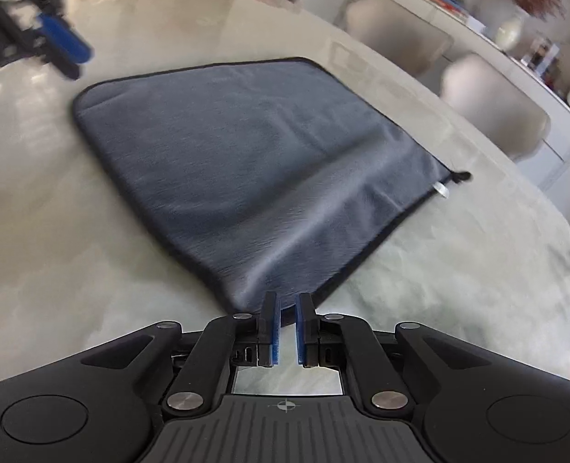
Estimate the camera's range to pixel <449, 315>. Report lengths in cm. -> Around 24.3 centimeters.
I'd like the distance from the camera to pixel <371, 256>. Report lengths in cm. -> Around 25.1 centimeters.
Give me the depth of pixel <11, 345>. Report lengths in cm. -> Around 11.9 centimeters.
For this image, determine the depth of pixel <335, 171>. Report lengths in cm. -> Around 29.3 centimeters.
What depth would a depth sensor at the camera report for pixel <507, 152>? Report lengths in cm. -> Around 106.7 centimeters.
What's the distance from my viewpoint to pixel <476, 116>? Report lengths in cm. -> Around 110.8 centimeters.
